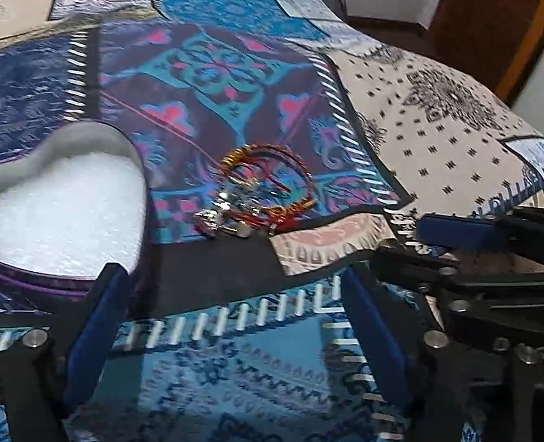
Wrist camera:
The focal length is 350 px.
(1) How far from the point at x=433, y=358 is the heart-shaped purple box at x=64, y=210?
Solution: About 15.3 centimeters.
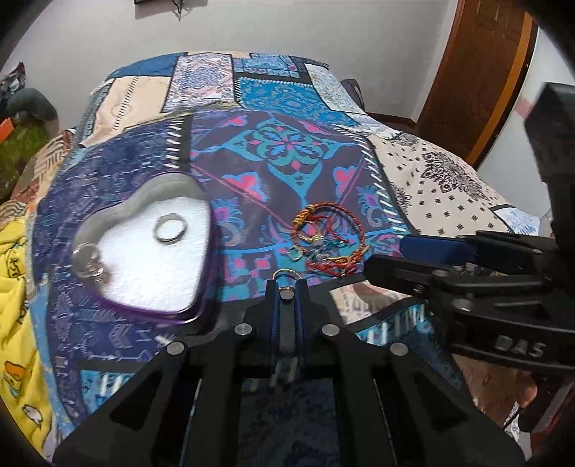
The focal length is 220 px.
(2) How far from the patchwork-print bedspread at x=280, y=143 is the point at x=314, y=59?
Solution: About 141.9 centimeters.
